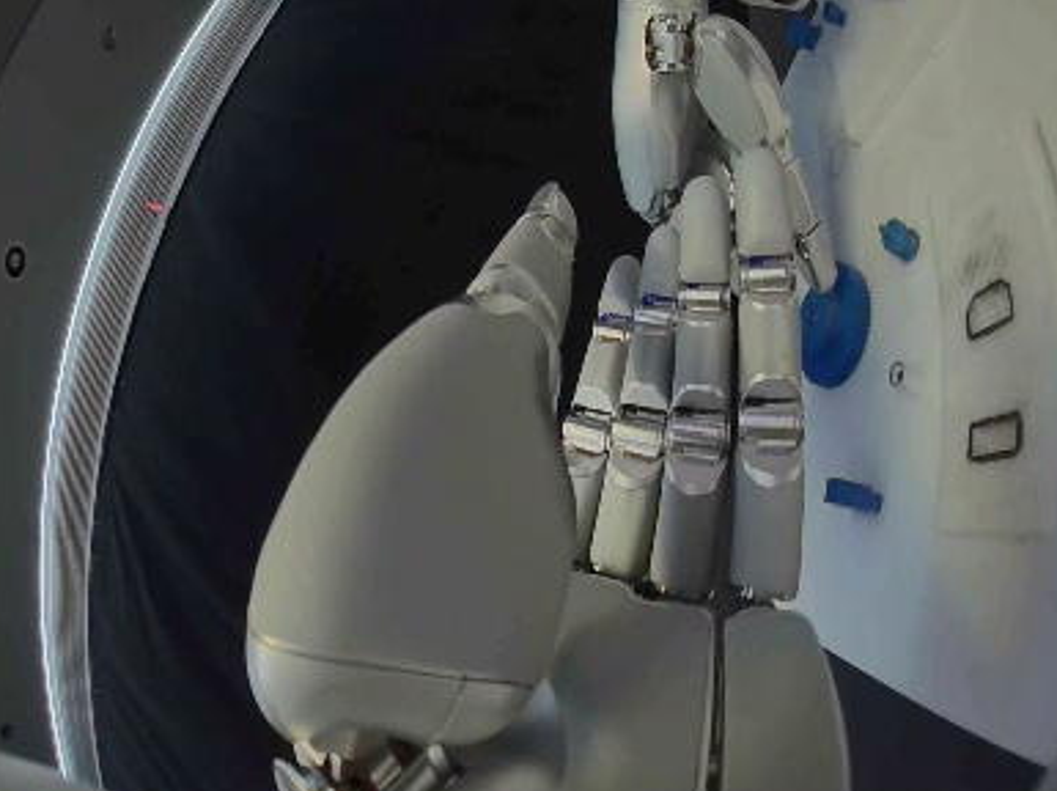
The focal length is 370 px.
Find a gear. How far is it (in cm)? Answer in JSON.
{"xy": [833, 319], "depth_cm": 16.9}
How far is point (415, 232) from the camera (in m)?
0.682
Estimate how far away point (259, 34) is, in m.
1.070
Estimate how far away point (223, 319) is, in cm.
75.9
